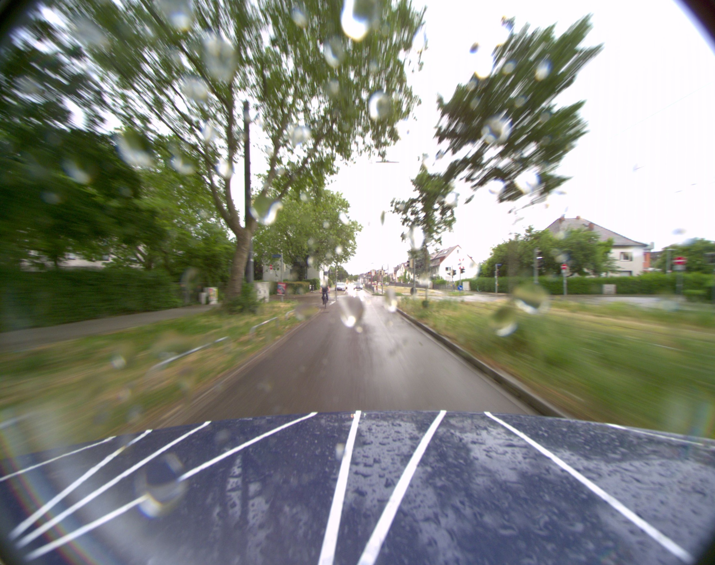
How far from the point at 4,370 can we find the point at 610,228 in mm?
60954

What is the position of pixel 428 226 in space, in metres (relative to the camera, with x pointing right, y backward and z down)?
(3.13, -11.34, -2.64)

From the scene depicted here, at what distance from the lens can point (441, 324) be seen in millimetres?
7560

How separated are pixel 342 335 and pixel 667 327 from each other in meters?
11.0

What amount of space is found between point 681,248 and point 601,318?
3356 cm

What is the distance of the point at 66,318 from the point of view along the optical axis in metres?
8.02

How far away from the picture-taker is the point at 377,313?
13059mm

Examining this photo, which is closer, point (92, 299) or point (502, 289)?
point (92, 299)

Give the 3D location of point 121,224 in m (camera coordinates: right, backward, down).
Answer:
(-8.98, -9.50, -2.28)

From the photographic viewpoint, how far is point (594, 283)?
1039 inches

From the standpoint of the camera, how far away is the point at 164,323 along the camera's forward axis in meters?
8.91

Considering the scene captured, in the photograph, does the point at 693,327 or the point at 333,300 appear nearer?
the point at 693,327

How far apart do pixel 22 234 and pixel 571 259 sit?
40.4 meters

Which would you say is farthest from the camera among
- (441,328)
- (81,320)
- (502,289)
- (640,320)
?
(502,289)

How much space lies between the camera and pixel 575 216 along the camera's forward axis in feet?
143

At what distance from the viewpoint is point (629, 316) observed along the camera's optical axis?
408 inches

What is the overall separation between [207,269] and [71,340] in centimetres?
949

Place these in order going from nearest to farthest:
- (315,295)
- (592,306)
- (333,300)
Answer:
1. (592,306)
2. (333,300)
3. (315,295)

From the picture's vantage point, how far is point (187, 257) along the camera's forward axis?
1519cm

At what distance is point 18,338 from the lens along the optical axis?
660 cm

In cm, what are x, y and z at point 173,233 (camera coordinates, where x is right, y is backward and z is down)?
(-1144, -1548, -316)

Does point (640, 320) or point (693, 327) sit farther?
point (640, 320)

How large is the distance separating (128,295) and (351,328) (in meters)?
9.03
